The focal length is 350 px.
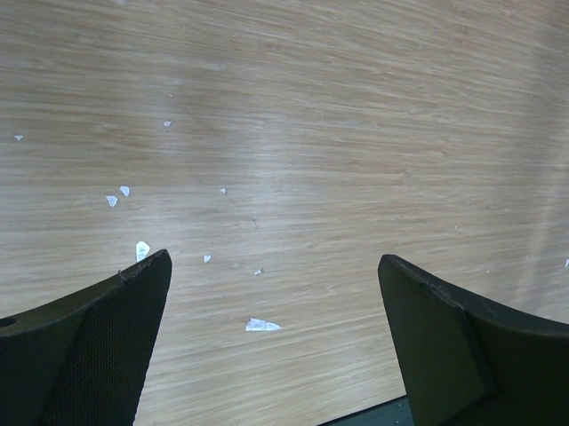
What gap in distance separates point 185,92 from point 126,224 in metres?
0.096

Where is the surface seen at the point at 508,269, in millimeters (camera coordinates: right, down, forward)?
(292, 71, 453)

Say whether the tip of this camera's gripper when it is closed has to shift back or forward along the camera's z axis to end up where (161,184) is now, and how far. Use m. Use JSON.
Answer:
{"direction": "forward", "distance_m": 0.086}

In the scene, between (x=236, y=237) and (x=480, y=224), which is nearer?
(x=236, y=237)

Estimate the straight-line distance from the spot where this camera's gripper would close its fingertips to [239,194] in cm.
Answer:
12.2

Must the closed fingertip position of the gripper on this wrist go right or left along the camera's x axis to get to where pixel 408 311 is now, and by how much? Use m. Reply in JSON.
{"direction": "right", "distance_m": 0.044}

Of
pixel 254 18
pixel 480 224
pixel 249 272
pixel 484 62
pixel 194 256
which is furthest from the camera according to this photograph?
pixel 480 224

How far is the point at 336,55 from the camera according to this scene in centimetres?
26.3

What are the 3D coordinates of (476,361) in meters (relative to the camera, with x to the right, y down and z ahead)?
(0.042, 0.033, 0.077)

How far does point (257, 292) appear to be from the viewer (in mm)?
294

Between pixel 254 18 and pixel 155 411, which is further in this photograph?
pixel 155 411

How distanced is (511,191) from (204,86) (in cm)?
37.0

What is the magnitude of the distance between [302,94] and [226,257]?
0.451 ft

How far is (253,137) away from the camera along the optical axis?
25.4cm

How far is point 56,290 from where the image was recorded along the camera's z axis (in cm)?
22.6

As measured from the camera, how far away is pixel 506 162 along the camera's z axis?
1.270ft

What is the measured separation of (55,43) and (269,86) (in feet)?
0.424

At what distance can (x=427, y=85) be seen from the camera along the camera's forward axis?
1.011 feet

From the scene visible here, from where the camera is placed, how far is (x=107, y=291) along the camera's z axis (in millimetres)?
96

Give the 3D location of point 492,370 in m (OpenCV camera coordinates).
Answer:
(0.043, 0.032, 0.071)

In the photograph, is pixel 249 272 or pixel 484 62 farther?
pixel 484 62

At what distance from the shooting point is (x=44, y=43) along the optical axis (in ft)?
0.615

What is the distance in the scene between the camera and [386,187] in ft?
1.057

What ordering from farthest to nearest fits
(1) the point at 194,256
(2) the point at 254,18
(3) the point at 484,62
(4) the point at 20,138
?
(3) the point at 484,62, (1) the point at 194,256, (2) the point at 254,18, (4) the point at 20,138

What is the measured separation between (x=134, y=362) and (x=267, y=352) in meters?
0.226

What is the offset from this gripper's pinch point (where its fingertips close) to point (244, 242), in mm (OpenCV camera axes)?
(-28, 4, 126)

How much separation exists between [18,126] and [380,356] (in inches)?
15.18
